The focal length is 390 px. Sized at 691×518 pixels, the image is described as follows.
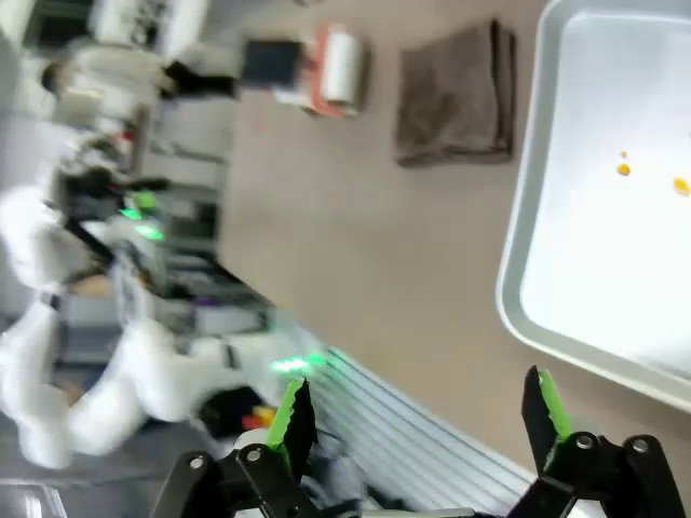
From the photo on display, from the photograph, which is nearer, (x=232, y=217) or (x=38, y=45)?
(x=232, y=217)

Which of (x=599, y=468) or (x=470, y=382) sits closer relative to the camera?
(x=599, y=468)

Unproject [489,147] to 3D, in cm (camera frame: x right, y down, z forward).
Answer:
(15.1, -12.5, 36.5)

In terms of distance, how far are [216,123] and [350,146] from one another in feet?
8.145

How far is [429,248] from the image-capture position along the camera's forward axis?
1.491ft

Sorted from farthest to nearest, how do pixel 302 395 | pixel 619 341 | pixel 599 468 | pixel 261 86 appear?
1. pixel 261 86
2. pixel 619 341
3. pixel 302 395
4. pixel 599 468

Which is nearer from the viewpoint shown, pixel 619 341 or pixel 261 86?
pixel 619 341

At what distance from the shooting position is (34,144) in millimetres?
3859

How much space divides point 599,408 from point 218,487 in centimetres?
34.4

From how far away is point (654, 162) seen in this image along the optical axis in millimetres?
252

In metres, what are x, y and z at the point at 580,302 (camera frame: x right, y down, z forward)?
(0.221, 0.029, 0.314)

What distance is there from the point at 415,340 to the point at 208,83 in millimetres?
2165

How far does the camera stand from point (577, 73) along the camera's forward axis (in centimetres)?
30.1

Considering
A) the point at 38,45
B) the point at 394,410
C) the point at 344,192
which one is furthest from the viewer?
the point at 38,45

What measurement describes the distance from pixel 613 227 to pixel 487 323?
0.542ft

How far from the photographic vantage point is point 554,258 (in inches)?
13.19

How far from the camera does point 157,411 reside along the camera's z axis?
2.254 feet

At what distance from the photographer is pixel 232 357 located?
80.1cm

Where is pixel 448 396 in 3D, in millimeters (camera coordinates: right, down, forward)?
(127, 146, 431)

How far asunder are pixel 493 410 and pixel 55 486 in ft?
12.151

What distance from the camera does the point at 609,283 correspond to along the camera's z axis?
0.291m

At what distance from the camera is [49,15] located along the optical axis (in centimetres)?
353.1

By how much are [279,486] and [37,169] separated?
225.53 inches
